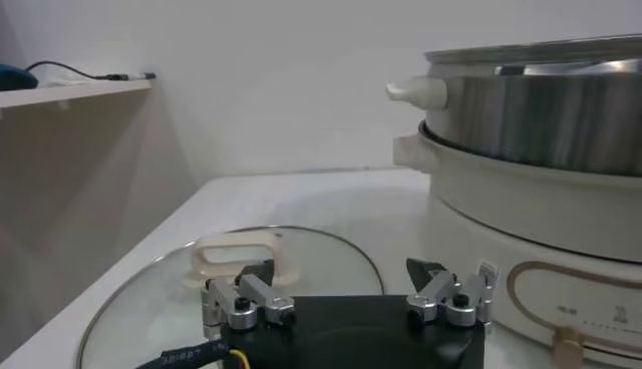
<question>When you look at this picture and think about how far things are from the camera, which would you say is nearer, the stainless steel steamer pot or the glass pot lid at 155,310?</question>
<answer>The stainless steel steamer pot</answer>
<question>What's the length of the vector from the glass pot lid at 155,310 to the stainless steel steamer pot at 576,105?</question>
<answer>383 millimetres</answer>
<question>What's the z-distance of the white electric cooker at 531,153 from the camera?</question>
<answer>208 millimetres</answer>
